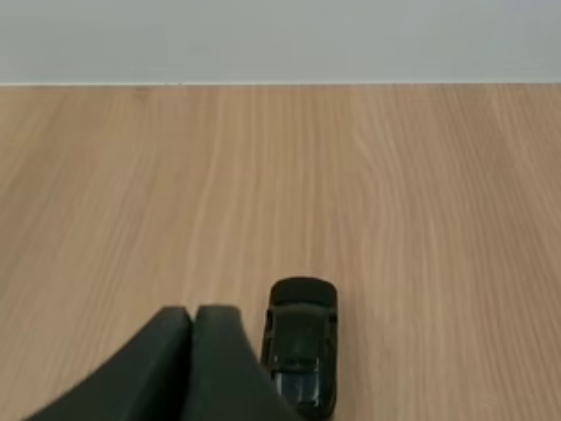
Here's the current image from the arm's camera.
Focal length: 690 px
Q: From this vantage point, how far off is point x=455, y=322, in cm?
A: 28.3 cm.
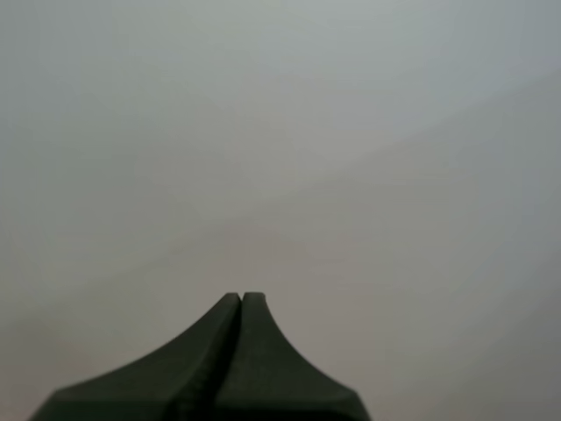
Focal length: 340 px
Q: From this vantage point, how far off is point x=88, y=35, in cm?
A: 25.0 cm.
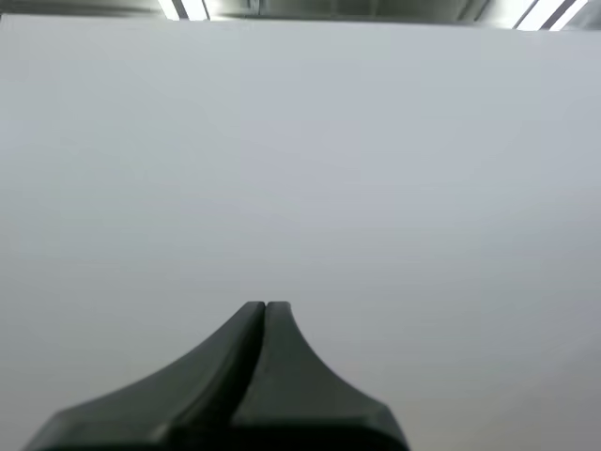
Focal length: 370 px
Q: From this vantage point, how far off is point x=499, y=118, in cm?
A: 50.1 cm.
